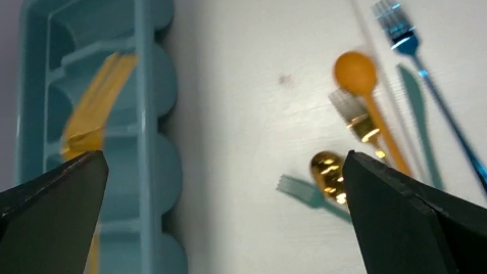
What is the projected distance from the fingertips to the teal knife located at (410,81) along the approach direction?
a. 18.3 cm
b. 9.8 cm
a
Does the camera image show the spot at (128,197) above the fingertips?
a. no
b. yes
a
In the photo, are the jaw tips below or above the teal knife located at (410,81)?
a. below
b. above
a
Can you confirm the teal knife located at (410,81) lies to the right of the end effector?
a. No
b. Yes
b
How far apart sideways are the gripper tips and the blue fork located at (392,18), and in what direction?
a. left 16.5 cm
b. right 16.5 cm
b
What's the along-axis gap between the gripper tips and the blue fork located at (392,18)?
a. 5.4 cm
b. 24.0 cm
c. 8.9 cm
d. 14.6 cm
b
